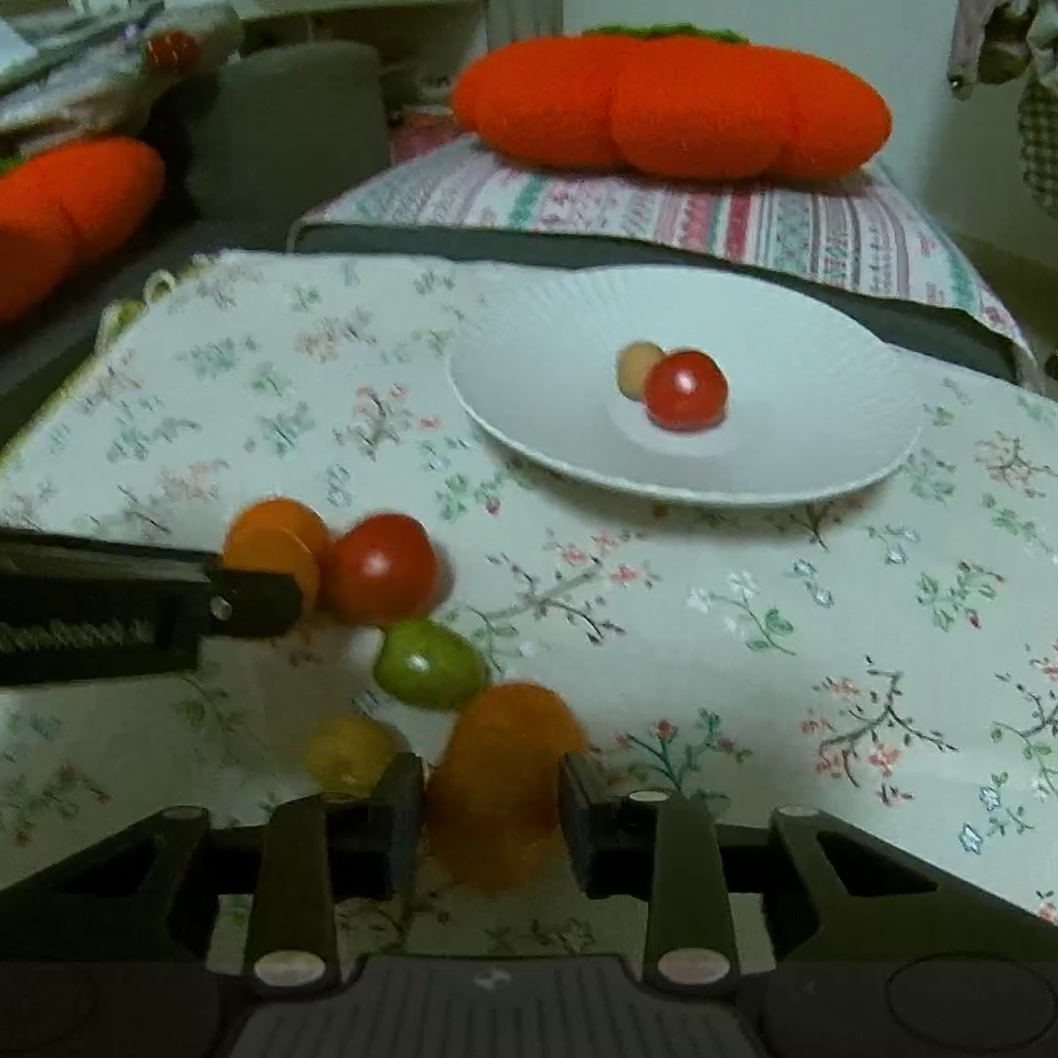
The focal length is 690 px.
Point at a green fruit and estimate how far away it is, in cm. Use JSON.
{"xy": [426, 666], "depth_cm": 20.3}
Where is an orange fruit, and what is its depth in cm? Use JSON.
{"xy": [493, 787], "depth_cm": 13.6}
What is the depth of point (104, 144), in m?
0.421
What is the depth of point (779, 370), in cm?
30.9
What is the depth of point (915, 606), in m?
0.229
